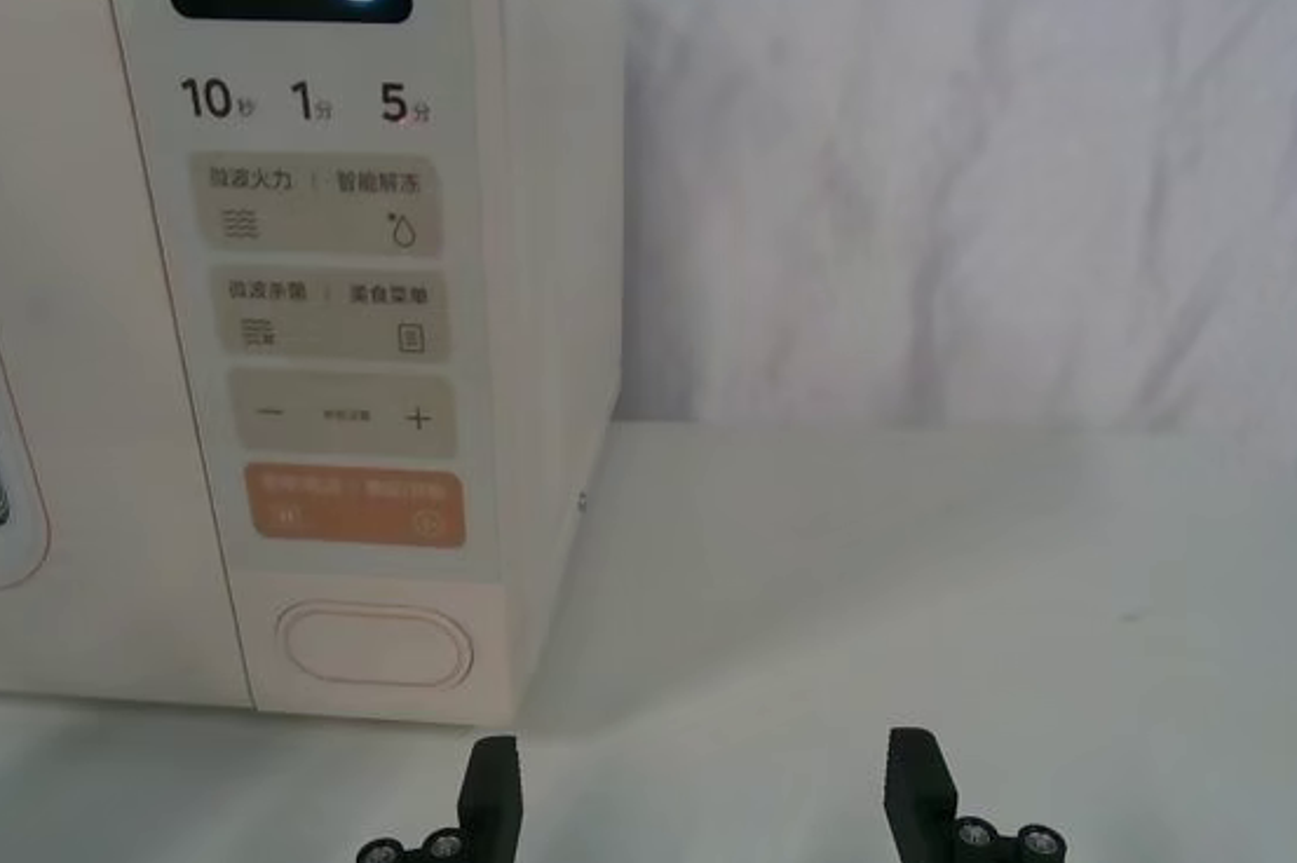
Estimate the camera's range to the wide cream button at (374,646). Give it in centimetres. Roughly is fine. ~27 centimetres
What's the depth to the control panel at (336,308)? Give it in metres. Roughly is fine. ~0.22 metres
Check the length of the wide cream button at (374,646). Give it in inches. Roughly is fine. ~2 inches
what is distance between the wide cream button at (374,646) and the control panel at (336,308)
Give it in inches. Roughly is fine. ~4 inches
